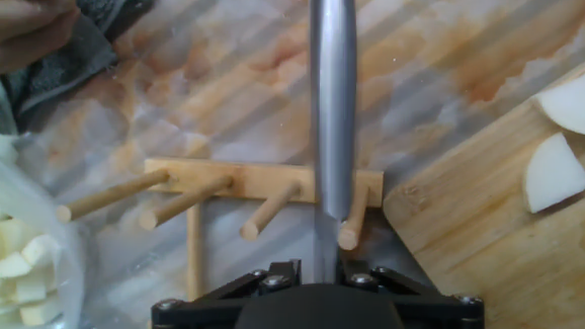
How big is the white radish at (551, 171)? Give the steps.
True size ≈ 2.9 cm
Opposite edges: (524, 183), (576, 160)
Size in the image = √((576 - 524)² + (183 - 160)²) = 57 px
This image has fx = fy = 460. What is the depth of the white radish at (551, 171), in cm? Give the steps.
Distance from the camera = focal length × true size / size in the image = 460 × 2.9 / 57 = 23.4 cm
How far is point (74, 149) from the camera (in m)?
0.33
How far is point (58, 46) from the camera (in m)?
0.27
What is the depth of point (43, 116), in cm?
32.7
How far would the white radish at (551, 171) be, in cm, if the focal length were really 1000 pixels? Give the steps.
Distance from the camera = focal length × true size / size in the image = 1000 × 2.9 / 57 = 50.9 cm
